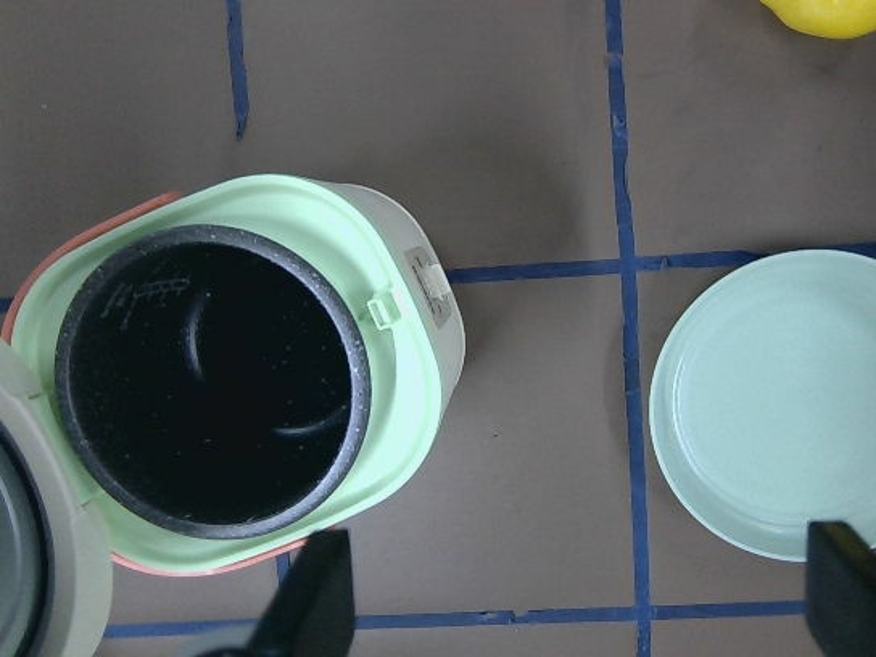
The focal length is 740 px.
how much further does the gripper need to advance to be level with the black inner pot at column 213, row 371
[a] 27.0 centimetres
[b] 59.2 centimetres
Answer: [a]
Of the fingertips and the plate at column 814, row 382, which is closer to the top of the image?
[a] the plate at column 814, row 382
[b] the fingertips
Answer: [a]
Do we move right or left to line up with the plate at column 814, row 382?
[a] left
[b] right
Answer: [b]
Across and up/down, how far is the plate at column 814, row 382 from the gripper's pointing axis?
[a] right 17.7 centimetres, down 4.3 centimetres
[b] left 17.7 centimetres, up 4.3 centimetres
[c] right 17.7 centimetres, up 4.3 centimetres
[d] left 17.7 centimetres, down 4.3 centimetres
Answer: [a]
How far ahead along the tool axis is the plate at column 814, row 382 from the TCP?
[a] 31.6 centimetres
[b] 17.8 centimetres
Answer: [a]
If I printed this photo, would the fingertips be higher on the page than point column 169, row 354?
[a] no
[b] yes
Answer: [a]
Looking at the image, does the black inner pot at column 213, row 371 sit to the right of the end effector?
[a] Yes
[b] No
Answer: [b]
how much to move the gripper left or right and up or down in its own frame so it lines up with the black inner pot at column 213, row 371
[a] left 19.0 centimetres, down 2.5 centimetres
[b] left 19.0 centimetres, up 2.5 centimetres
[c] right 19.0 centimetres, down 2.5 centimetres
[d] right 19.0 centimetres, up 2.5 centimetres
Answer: [a]
